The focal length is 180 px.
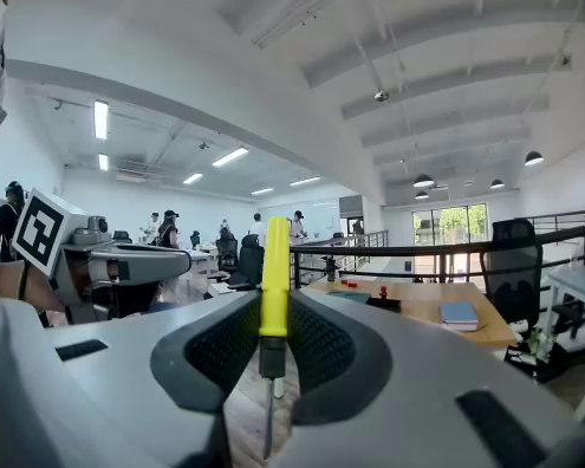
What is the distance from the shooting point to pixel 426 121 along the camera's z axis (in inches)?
137.69

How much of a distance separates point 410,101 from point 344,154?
193.7 cm

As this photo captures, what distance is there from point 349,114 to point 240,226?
17.617 ft

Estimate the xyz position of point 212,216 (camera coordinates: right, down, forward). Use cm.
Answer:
(-310.1, -60.6, 644.0)

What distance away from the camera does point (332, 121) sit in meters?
3.177

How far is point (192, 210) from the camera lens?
5951mm

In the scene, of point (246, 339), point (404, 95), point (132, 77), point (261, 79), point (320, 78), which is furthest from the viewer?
point (404, 95)

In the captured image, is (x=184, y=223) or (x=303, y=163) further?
(x=184, y=223)

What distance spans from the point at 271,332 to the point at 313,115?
323.0 cm

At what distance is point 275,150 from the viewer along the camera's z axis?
6.742 ft

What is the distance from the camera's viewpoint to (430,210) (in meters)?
5.723

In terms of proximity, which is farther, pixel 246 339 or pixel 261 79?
pixel 261 79

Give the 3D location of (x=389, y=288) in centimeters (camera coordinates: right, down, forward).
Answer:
(70.2, 41.2, 123.4)

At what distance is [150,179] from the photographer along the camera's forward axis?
15.753ft

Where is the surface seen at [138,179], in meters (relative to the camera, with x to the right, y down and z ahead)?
(-5.074, -1.655, 4.447)

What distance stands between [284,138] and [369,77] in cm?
225.0

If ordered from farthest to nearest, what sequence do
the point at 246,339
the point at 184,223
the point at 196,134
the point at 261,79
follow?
the point at 184,223 → the point at 196,134 → the point at 261,79 → the point at 246,339

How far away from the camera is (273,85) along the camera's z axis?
1.797 m

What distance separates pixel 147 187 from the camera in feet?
15.706

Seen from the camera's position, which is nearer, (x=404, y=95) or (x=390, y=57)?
(x=390, y=57)

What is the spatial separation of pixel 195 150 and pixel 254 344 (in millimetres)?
5506

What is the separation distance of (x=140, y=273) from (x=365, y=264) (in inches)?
224.06

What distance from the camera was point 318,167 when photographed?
9.114 ft
